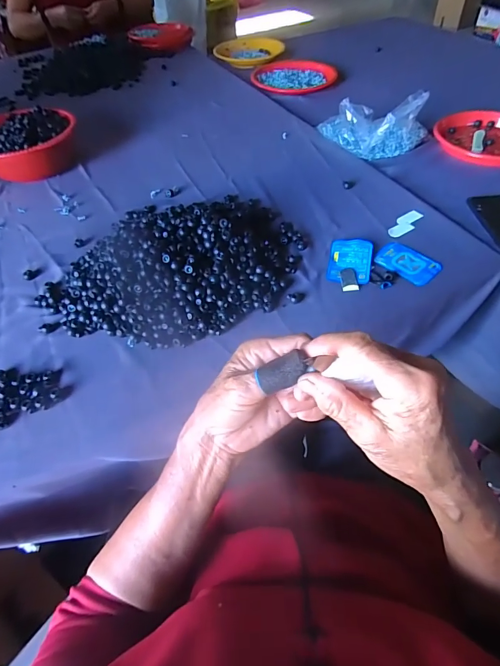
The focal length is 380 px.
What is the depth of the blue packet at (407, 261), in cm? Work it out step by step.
Endpoints: (379, 250), (434, 277)
Physical span ≈ 10.0 cm
Span in the image = √((434 − 379)² + (277 − 250)²) = 61 px
Distance from the camera = focal length × physical span / span in the image = 380 × 10.0 / 61 = 62.3 cm
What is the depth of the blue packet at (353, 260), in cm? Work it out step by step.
Endpoints: (328, 263), (371, 263)
Physical span ≈ 7.1 cm
Span in the image = 371 − 328 = 43 px
Distance from the camera = focal length × physical span / span in the image = 380 × 7.1 / 43 = 62.7 cm
